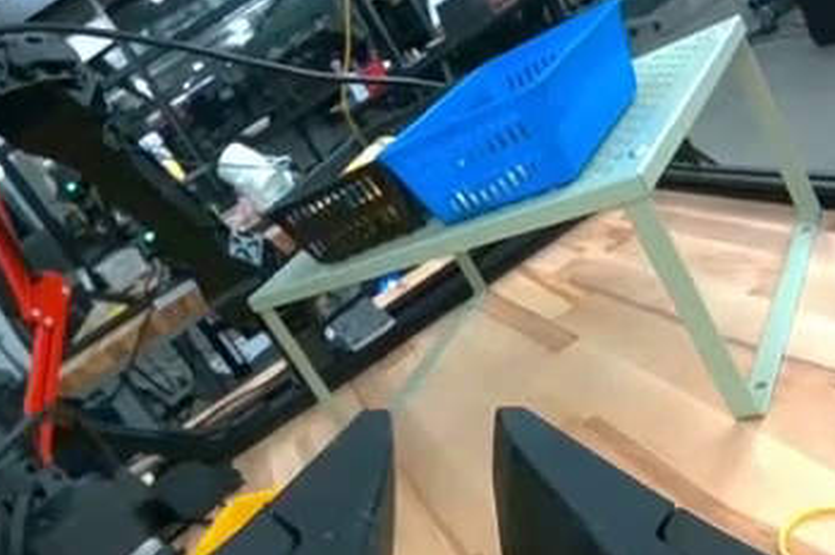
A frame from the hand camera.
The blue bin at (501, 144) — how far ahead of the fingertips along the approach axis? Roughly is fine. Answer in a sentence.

For the fingertips to be even with the blue bin, the arm must advance 32 cm.

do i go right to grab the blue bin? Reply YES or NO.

YES

